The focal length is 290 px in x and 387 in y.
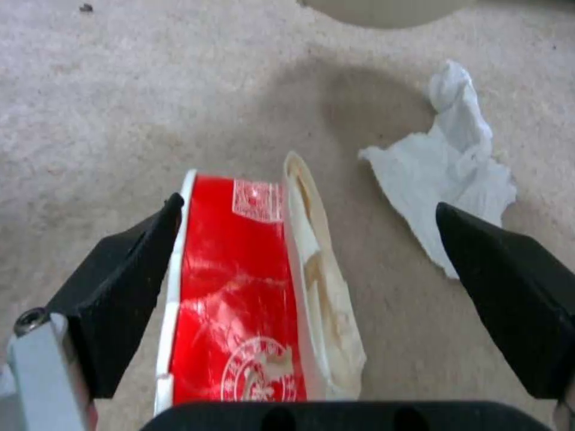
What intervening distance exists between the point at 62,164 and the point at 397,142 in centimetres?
29.0

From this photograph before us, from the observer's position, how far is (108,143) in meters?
0.25

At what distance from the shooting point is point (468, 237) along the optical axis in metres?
0.10

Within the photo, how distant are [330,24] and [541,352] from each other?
0.40 m

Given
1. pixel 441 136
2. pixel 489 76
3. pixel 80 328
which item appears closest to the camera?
pixel 80 328

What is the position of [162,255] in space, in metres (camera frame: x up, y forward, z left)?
(-0.011, 0.107, 0.047)

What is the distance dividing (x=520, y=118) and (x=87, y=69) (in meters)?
0.49

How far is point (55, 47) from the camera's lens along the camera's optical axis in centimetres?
31.1

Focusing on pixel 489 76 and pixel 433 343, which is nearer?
pixel 433 343

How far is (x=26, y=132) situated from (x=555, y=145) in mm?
533

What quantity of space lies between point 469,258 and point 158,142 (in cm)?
24.1

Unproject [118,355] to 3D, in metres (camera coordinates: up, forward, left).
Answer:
(-0.030, 0.082, 0.049)

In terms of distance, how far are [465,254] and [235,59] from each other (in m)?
0.30

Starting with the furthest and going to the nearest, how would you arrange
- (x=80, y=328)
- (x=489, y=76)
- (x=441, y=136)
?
(x=489, y=76) → (x=441, y=136) → (x=80, y=328)

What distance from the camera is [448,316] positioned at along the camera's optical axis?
0.20m

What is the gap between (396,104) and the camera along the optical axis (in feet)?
1.08

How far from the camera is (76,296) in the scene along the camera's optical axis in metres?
0.07

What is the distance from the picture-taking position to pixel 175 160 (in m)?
0.24

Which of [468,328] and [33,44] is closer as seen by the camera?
[468,328]

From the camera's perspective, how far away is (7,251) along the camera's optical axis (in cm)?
18.6

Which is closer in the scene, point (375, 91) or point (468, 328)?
point (468, 328)

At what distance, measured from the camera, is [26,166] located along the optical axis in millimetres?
224

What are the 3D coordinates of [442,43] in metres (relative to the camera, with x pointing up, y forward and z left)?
(0.186, 0.418, -0.221)
